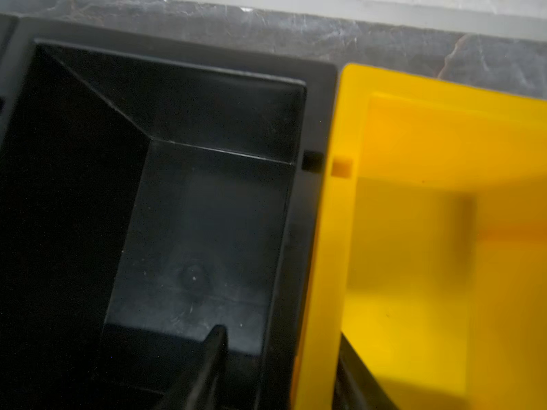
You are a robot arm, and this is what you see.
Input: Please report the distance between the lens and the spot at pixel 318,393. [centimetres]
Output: 6.6
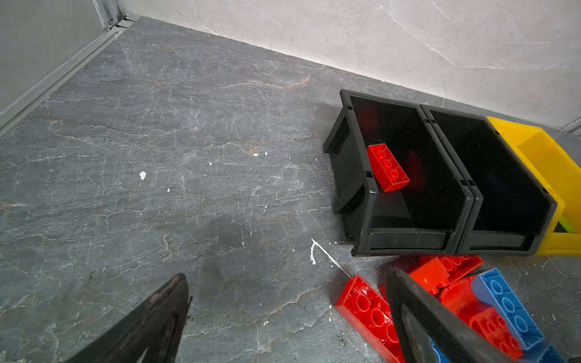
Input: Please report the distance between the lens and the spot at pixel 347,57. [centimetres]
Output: 46.7
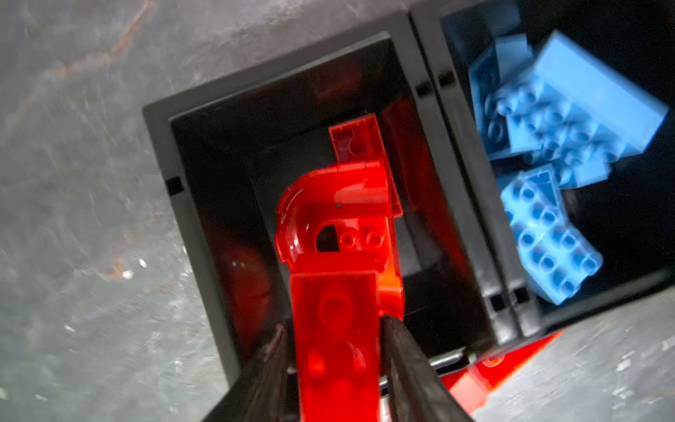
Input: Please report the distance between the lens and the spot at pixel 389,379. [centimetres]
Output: 8.2
